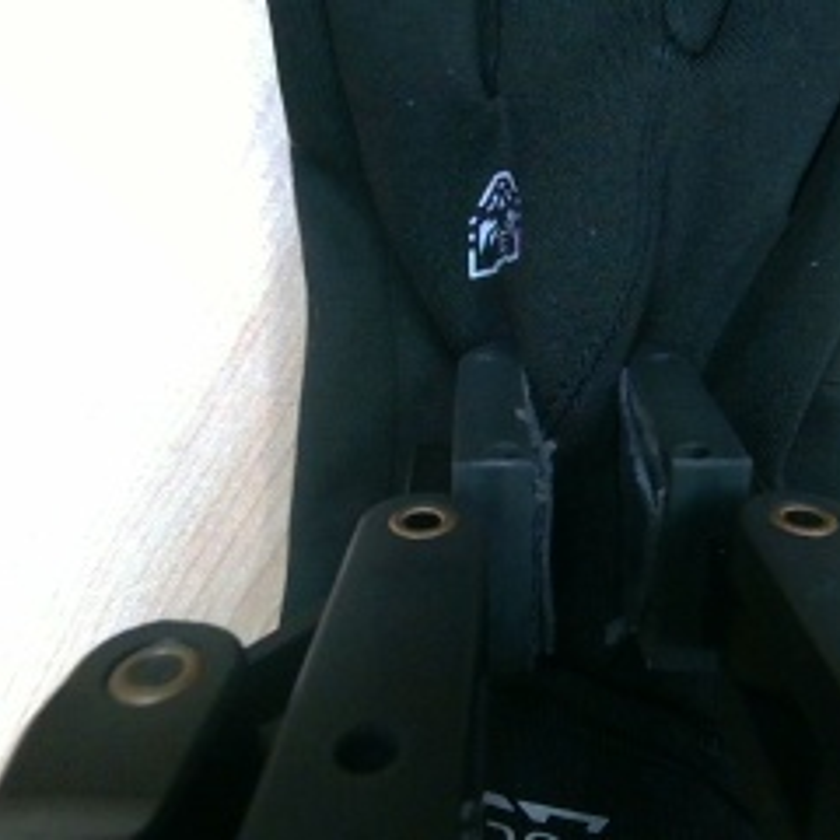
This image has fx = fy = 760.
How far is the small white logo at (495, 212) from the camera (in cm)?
9.8
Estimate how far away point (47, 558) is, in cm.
11.3
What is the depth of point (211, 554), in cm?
11.6
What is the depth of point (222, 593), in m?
0.116
